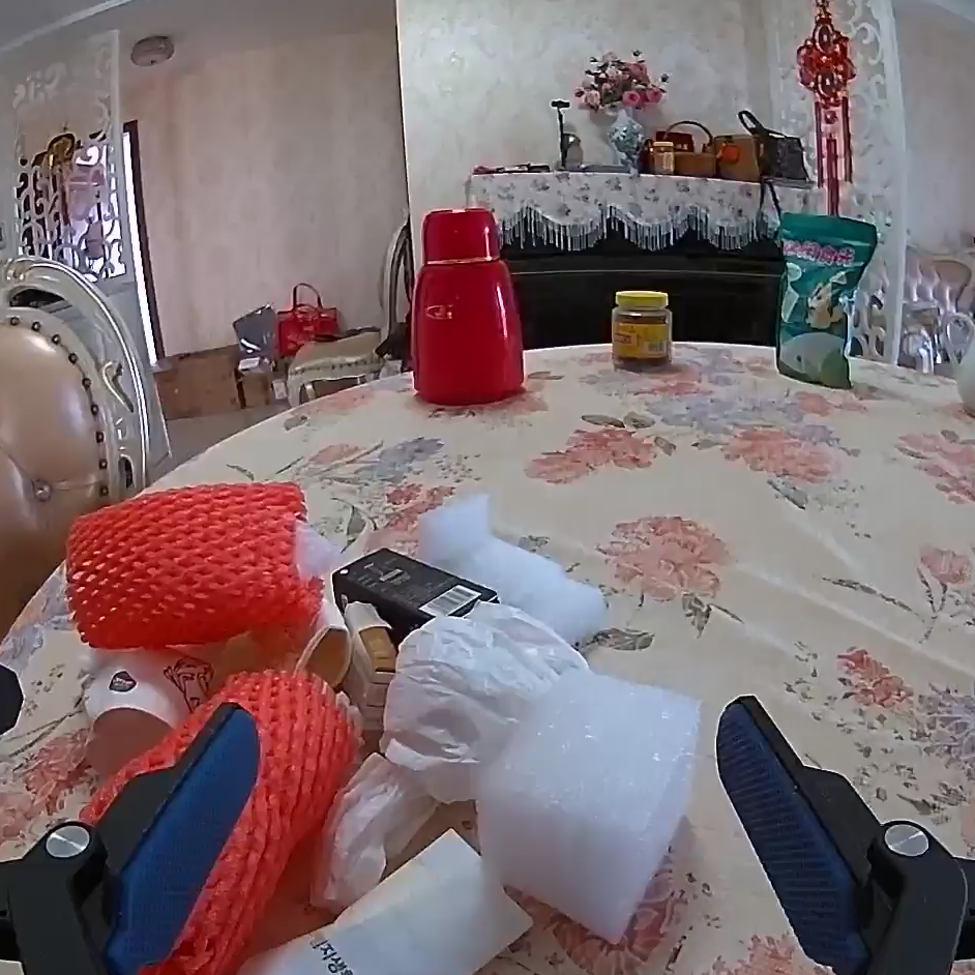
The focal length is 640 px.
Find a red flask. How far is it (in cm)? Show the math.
Position in the image: (466, 318)
Edges: (412, 310), (517, 304)
Span in pixels = √((517 - 412)² + (310 - 304)²) = 105 px
Actual span ≈ 12.5 cm
Distance from the camera = focal length × actual span / span in pixels = 640 × 12.5 / 105 = 76.2 cm
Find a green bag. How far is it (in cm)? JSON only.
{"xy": [828, 253], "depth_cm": 73.2}
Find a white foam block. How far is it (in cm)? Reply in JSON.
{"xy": [581, 804], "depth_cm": 16.6}
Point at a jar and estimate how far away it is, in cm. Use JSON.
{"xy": [639, 314], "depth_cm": 83.7}
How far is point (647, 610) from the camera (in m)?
0.355
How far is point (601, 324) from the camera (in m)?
2.394
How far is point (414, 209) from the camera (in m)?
2.536
